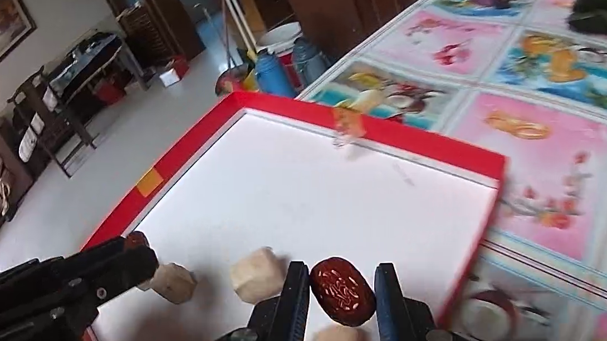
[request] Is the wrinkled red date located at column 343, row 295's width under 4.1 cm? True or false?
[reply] True
